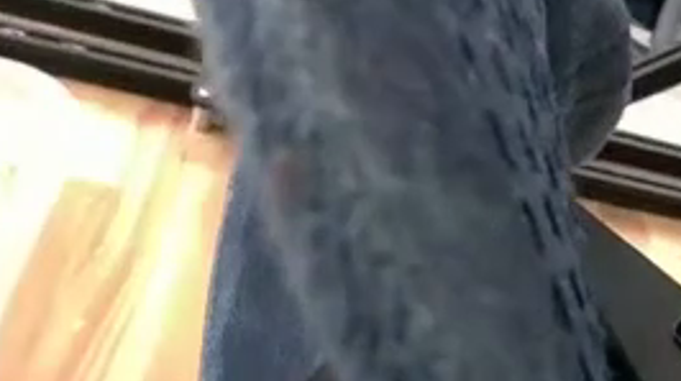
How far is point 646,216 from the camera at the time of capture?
596 mm

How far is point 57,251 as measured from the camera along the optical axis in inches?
17.53

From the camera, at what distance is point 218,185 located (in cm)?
51.3

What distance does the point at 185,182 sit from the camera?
1.656 feet

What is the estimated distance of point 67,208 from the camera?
1.539ft

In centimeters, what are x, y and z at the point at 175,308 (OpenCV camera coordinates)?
(-8.0, 5.7, 43.6)

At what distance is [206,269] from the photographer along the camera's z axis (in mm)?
459

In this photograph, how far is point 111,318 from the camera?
423 mm

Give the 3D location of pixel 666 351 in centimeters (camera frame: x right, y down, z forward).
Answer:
(2.6, 1.3, 6.5)

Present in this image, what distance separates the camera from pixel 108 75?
553mm

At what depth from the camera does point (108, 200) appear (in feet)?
1.57

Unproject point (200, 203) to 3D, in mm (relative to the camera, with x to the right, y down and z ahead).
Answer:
(-78, 6, 498)
